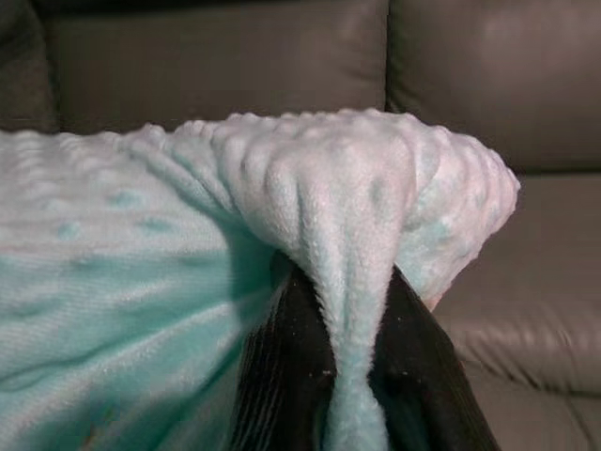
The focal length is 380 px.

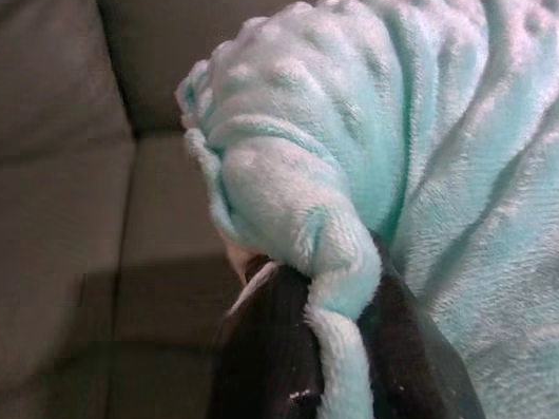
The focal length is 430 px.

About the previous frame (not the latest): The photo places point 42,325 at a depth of 8.9 centimetres.
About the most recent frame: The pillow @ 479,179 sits 10.2 centimetres from the camera.
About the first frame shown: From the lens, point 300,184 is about 7.8 centimetres away.
